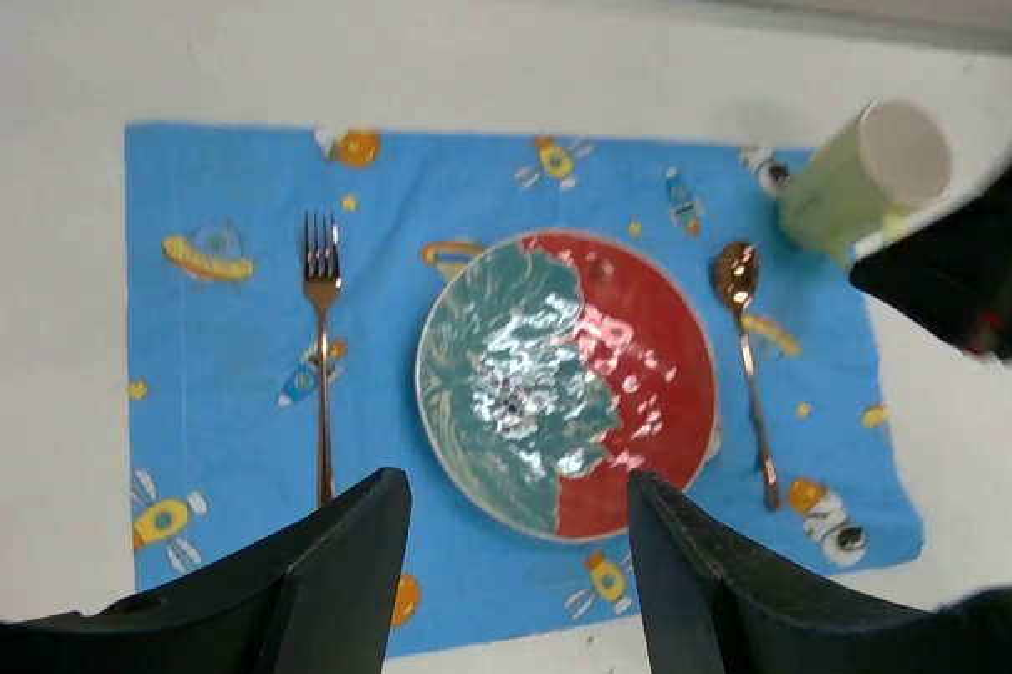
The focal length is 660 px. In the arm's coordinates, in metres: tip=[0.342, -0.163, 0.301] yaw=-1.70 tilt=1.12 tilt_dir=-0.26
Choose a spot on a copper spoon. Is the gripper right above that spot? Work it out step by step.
Copper spoon: pixel (733, 275)
Going straight down, the gripper lands at: (416, 527)
Gap right in the image ≈ 0.233 m
Gap up in the image ≈ 0.191 m
Image right, in the arm's axes = (cos(yaw), sin(yaw)) = (cos(-1.70), sin(-1.70)) = (-0.129, -0.992)
Image up, in the arm's axes = (-sin(yaw), cos(yaw)) = (0.992, -0.129)
Move = gap right × image right + gap up × image up = 0.233 × (-0.129, -0.992) + 0.191 × (0.992, -0.129) = (0.159, -0.256) m
New position = tip + move = (0.342, -0.163) + (0.159, -0.256) = (0.501, -0.419) m
Length of the move = √(0.159² + (-0.256)²) = 0.301 m
Lined up (within 0.02 m)? 0.301 ≥ 0.02, so no
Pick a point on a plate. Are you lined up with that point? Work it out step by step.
Plate: pixel (566, 375)
Going straight down, the gripper lands at: (416, 527)
Gap right in the image ≈ 0.099 m
Gap up in the image ≈ 0.105 m
Image right, in the arm's axes = (cos(yaw), sin(yaw)) = (cos(-1.70), sin(-1.70)) = (-0.129, -0.992)
Image up, in the arm's axes = (-sin(yaw), cos(yaw)) = (0.992, -0.129)
Move = gap right × image right + gap up × image up = 0.099 × (-0.129, -0.992) + 0.105 × (0.992, -0.129) = (0.091, -0.112) m
New position = tip + move = (0.342, -0.163) + (0.091, -0.112) = (0.433, -0.275) m
Length of the move = √(0.091² + (-0.112)²) = 0.144 m
Lined up (within 0.02 m)? 0.144 ≥ 0.02, so no
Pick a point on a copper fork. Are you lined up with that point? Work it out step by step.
Copper fork: pixel (322, 234)
Going straight down, the gripper lands at: (416, 527)
Gap right in the image ≈ -0.070 m
Gap up in the image ≈ 0.194 m
Image right, in the arm's axes = (cos(yaw), sin(yaw)) = (cos(-1.70), sin(-1.70)) = (-0.129, -0.992)
Image up, in the arm's axes = (-sin(yaw), cos(yaw)) = (0.992, -0.129)
Move = gap right × image right + gap up × image up = -0.070 × (-0.129, -0.992) + 0.194 × (0.992, -0.129) = (0.201, 0.044) m
New position = tip + move = (0.342, -0.163) + (0.201, 0.044) = (0.543, -0.119) m
Length of the move = √(0.201² + 0.044²) = 0.206 m
Lined up (within 0.02 m)? 0.206 ≥ 0.02, so no
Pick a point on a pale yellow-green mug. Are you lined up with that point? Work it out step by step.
Pale yellow-green mug: pixel (882, 168)
Going straight down, the gripper lands at: (416, 527)
Gap right in the image ≈ 0.294 m
Gap up in the image ≈ 0.235 m
Image right, in the arm's axes = (cos(yaw), sin(yaw)) = (cos(-1.70), sin(-1.70)) = (-0.129, -0.992)
Image up, in the arm's axes = (-sin(yaw), cos(yaw)) = (0.992, -0.129)
Move = gap right × image right + gap up × image up = 0.294 × (-0.129, -0.992) + 0.235 × (0.992, -0.129) = (0.195, -0.322) m
New position = tip + move = (0.342, -0.163) + (0.195, -0.322) = (0.537, -0.485) m
Length of the move = √(0.195² + (-0.322)²) = 0.376 m
Lined up (within 0.02 m)? 0.376 ≥ 0.02, so no
